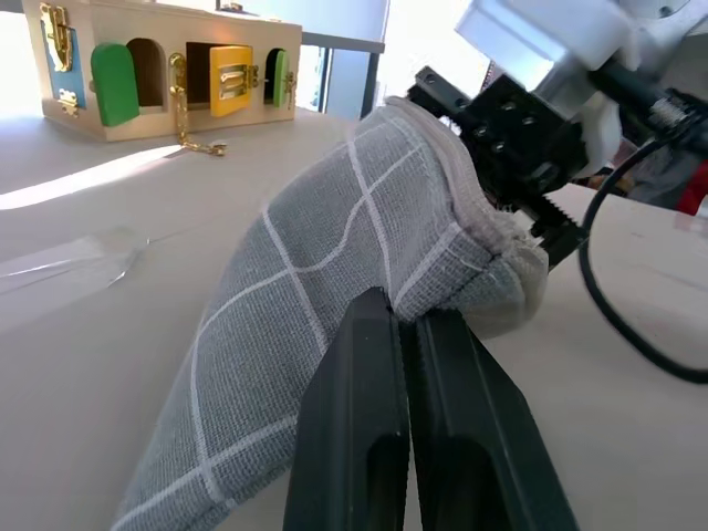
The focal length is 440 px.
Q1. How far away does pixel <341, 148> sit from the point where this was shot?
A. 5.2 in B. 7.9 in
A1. A. 5.2 in

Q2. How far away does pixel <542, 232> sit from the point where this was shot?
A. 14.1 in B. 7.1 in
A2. B. 7.1 in

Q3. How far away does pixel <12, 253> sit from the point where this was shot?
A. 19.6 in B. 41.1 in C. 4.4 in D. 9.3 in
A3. D. 9.3 in

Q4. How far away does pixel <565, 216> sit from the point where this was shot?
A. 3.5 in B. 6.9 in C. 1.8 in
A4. B. 6.9 in

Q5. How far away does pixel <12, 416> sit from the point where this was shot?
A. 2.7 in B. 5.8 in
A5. B. 5.8 in

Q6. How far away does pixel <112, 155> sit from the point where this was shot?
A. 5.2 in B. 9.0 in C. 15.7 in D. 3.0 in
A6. C. 15.7 in

